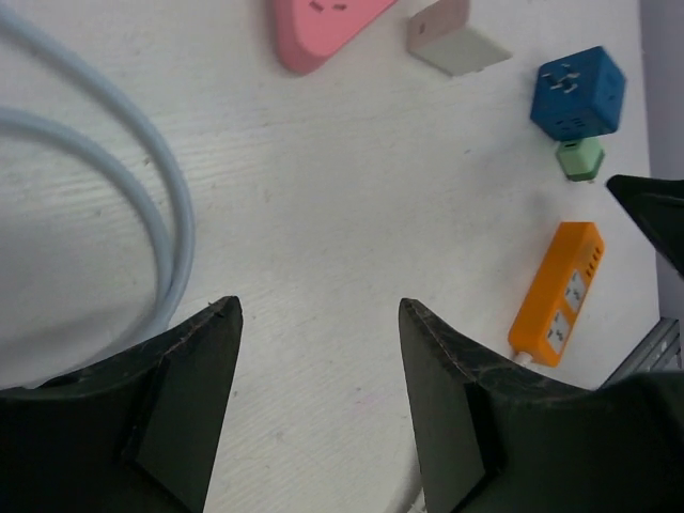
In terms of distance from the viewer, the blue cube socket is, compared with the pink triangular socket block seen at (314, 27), farther.
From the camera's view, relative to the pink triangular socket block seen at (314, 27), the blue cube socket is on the right.
